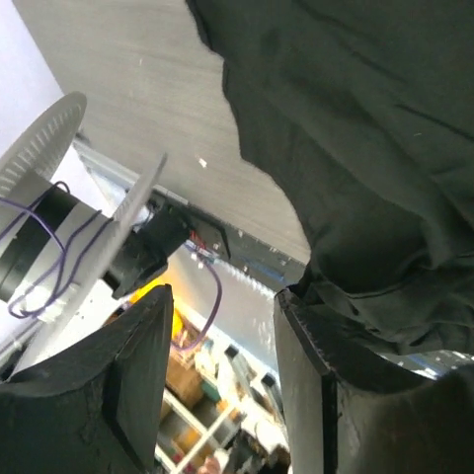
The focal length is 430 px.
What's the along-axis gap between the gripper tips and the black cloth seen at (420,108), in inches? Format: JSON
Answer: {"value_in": 4.4}
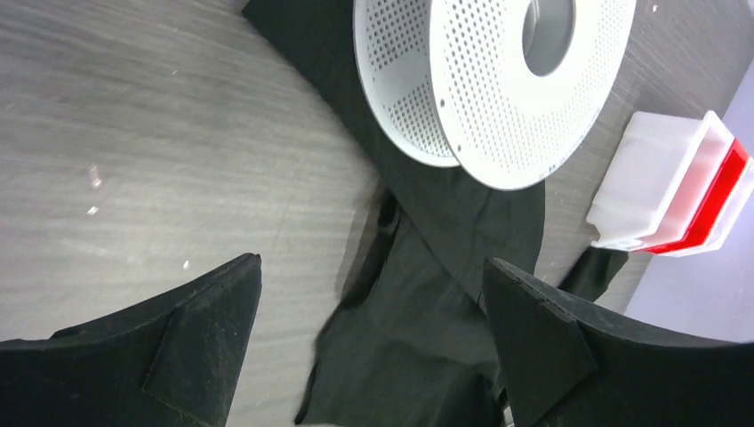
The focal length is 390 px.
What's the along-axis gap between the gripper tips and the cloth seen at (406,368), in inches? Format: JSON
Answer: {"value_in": 1.6}
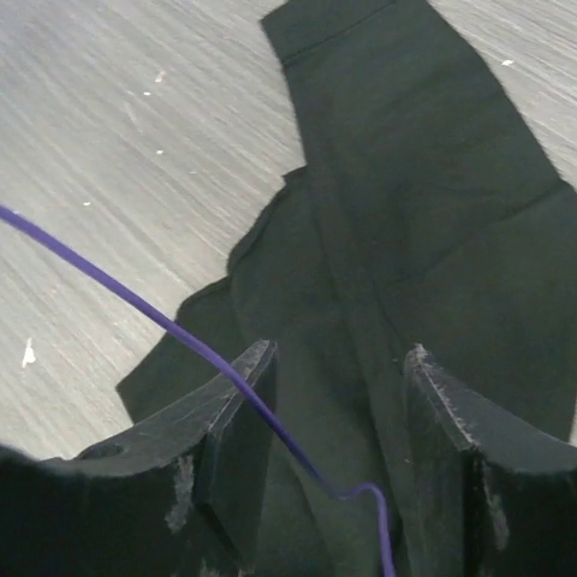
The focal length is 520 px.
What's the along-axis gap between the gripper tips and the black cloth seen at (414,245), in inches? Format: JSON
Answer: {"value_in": 6.1}
